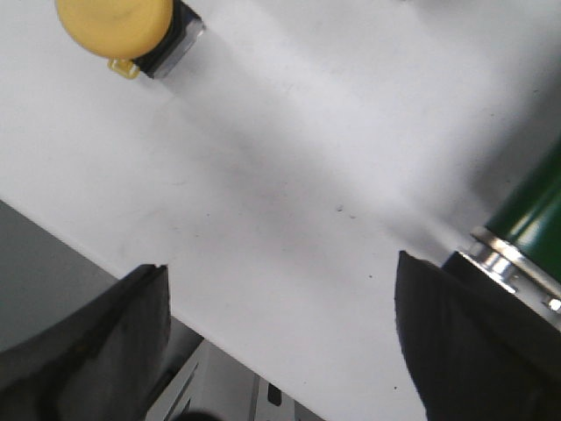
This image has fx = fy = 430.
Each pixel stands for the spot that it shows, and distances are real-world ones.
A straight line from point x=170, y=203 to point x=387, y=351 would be 15.1 cm long.
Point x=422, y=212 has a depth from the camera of 23.6 cm.
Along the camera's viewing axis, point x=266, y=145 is 22.6 cm out.
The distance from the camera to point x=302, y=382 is 25.3 cm.
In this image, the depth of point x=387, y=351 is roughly 25.2 cm.
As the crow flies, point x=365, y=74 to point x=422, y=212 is 8.1 cm.
